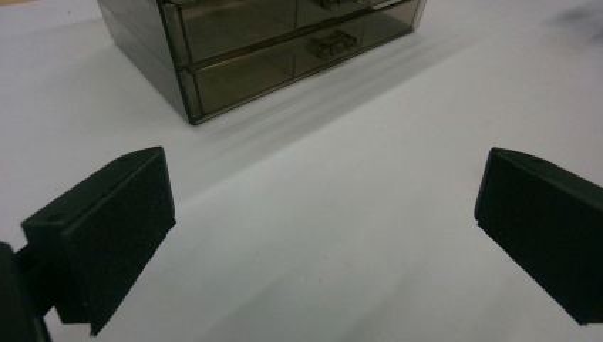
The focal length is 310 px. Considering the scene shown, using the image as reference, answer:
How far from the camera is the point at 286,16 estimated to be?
0.606 ft

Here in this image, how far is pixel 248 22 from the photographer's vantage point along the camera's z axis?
17.0 cm

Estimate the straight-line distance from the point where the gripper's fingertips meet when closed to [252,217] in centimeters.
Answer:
5.3

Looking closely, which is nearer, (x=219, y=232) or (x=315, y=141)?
(x=219, y=232)

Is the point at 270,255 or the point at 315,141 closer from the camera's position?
the point at 270,255

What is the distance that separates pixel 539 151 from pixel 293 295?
7.06 inches

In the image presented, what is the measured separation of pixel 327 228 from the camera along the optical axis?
0.478ft

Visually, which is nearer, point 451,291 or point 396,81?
point 451,291

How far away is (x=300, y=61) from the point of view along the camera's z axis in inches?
8.57

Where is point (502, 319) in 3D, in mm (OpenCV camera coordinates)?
(80, 59, 122)

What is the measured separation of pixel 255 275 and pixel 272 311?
0.053ft

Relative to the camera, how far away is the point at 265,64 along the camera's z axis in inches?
7.74

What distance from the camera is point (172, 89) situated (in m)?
0.178

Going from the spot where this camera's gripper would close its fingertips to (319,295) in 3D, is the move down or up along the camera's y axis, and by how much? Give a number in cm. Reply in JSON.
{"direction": "down", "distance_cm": 4.8}

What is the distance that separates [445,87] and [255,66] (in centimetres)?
14.6

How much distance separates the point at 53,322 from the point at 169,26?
0.415ft

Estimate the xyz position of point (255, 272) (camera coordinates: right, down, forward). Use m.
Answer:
(-0.019, 0.042, 0.129)

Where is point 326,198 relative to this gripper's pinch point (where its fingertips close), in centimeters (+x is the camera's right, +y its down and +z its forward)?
(0.3, 1.2, 4.6)

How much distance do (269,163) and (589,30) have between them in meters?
0.390

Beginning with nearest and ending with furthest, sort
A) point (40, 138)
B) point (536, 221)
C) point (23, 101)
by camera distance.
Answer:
point (536, 221), point (40, 138), point (23, 101)

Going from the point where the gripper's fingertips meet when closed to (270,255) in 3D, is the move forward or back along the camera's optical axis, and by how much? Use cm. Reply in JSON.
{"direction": "forward", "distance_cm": 2.3}

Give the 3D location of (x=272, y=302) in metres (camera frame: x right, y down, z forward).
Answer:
(-0.012, 0.052, 0.121)

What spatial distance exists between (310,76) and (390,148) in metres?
0.089

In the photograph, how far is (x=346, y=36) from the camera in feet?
0.761

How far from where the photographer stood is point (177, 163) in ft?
0.551

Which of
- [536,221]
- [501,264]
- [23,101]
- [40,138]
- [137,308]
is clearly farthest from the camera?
[23,101]

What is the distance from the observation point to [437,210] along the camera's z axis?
0.157 m
